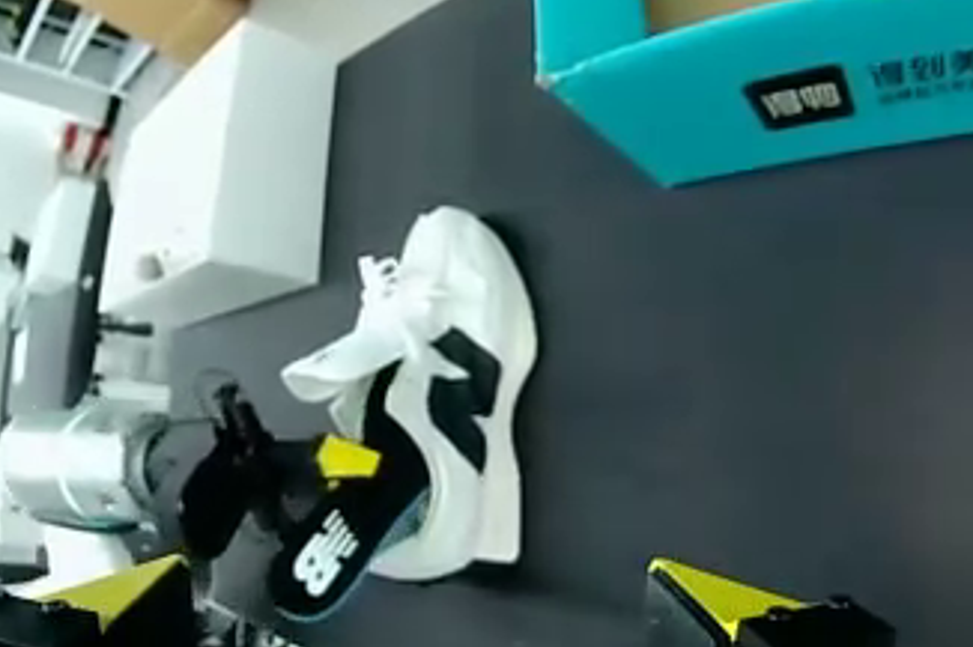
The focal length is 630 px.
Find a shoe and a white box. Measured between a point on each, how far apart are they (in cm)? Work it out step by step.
Shoe: at (434, 362), depth ≈ 43.8 cm
White box: at (222, 168), depth ≈ 61.3 cm
Offset in the image plane ≈ 28.9 cm
Depth offset = 61.3 - 43.8 = 17.5 cm
Distance = √(offset in the image plane² + depth offset²) = √(28.9² + 17.5²) = 33.8 cm
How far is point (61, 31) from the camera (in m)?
4.289
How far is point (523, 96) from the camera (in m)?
0.523
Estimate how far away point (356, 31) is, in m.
2.196
